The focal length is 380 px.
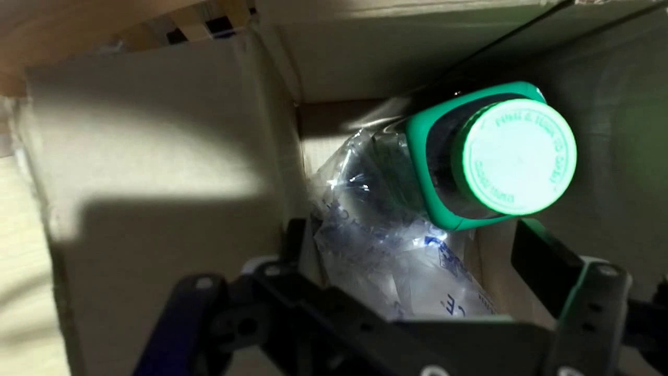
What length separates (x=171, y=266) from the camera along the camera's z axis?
0.491ft

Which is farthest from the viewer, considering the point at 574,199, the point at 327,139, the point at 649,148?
the point at 327,139

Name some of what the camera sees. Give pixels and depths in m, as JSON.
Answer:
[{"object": "container", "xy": [519, 156], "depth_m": 0.170}]

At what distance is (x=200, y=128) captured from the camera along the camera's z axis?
14.7cm

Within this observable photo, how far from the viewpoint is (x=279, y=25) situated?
14.9 cm

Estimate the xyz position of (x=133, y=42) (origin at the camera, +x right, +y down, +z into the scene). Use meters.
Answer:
(-0.181, -0.131, 0.341)

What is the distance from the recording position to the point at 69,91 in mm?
143

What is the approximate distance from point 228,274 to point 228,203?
28mm

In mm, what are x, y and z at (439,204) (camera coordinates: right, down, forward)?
(52, 8, 193)

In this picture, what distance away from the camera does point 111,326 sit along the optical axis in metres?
0.151

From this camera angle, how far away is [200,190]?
5.85 inches

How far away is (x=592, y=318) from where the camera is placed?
8.8 centimetres

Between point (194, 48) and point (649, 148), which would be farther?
point (649, 148)

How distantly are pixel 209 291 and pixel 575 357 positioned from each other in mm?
86

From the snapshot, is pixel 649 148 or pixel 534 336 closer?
pixel 534 336

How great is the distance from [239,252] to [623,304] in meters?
0.123

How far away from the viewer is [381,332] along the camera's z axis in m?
0.082

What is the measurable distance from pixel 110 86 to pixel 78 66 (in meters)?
0.013
